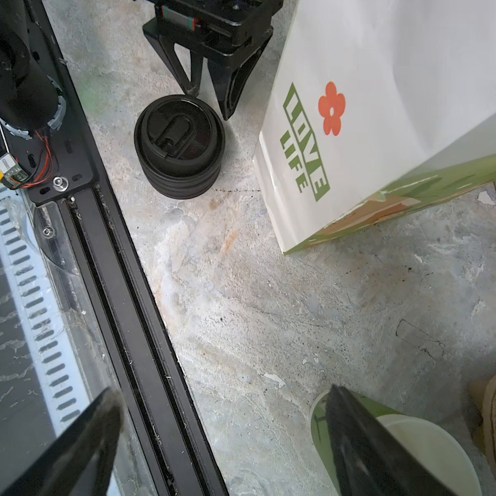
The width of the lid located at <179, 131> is 88 millimeters.
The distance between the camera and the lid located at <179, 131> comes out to 272 millimeters.
